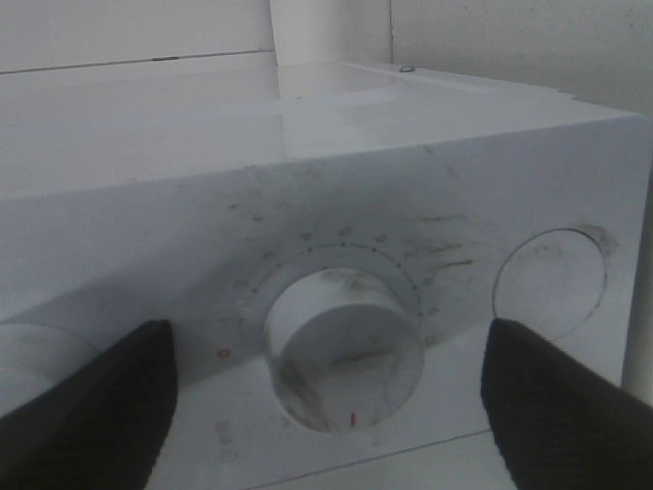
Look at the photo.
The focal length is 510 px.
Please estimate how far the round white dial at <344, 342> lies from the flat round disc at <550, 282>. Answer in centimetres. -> 6.6 centimetres
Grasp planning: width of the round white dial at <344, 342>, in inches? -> 1.4 inches
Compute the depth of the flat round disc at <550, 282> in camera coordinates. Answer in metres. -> 0.144 metres
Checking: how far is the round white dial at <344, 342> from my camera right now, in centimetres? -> 11.6 centimetres
